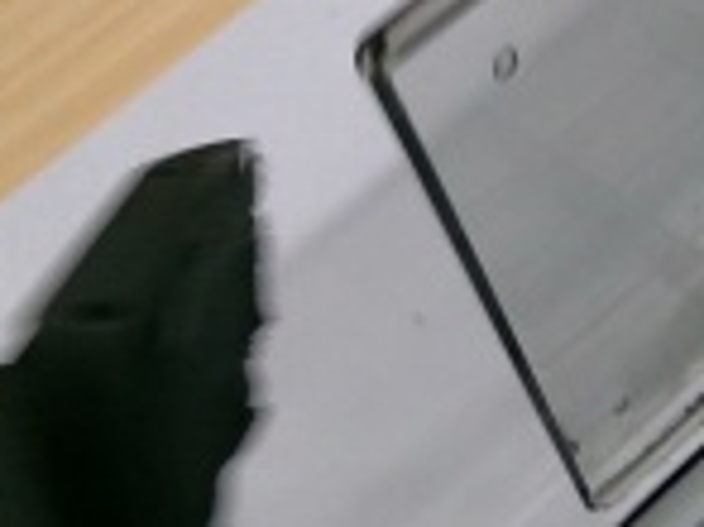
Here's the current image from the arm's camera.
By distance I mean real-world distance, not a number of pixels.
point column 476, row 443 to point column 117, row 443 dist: 6.9 inches
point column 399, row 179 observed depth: 10.8 inches
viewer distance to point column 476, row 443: 9.6 inches
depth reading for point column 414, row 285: 10.3 inches
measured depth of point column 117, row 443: 3.0 inches
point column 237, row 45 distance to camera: 12.0 inches
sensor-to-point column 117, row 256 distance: 3.3 inches
